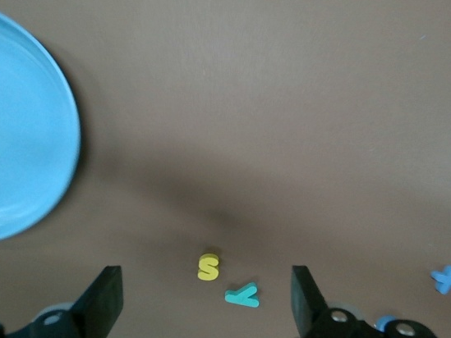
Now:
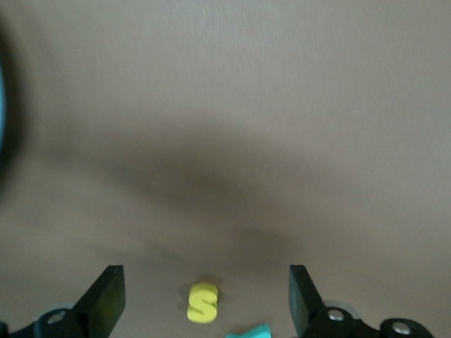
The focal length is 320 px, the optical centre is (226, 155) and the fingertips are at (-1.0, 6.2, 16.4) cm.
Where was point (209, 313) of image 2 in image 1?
[213, 273]
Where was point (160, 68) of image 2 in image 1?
[176, 108]
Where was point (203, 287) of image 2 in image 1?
[208, 255]
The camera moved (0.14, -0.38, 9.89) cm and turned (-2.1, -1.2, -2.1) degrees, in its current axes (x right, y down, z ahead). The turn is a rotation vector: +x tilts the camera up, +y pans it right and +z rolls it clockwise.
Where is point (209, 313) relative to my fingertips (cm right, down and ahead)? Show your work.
Match in image 1: (213, 273)
Lens distortion: small
With the camera's turn undone = (213, 273) rotated by (2.1, 1.2, 2.1) degrees = (216, 259)
Parallax in y = 259 - 313 = -54 px
Pixels from centre = 259 - 155 = 104 px
Depth = (focal length × move down - pixels from centre × move ahead) / parallax = (320 × (-0.38) - 104 × 9.89) / (-54) = (-121.6 - 1028.56) / (-54) = -1150.16 / (-54) = 21.3 cm
Right of the camera ≈ -1.1 cm
Down from the camera ≈ 10.7 cm
From the fingertips = (right, down, depth) - fingertips = (-1.1, 10.7, 21.3) - (-1.0, 6.2, 16.4) = (-0.1, 4.5, 4.9) cm
Between the fingers? no
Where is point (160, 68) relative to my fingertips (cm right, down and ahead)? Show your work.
Match in image 1: (176, 108)
Lens distortion: small
With the camera's turn undone = (176, 108) rotated by (2.1, 1.2, 2.1) degrees = (185, 94)
Parallax in y = 94 - 68 = 26 px
Pixels from centre = 94 - 155 = -61 px
Depth = (focal length × move down - pixels from centre × move ahead) / parallax = (320 × (-0.38) - (-61) × 9.89) / 26 = (-121.6 - (-603.29)) / 26 = 481.69 / 26 = 18.5 cm
Right of the camera = (x - centre x) × depth / focal length = (160 - 226) × 18.5 / 320 = -3.8 cm
Down from the camera = (y - centre y) × depth / focal length = (68 - 155) × 18.5 / 320 = -5.0 cm
From the fingertips = (right, down, depth) - fingertips = (-3.8, -5.0, 18.5) - (-1.0, 6.2, 16.4) = (-2.8, -11.2, 2.1) cm
Between the fingers? no
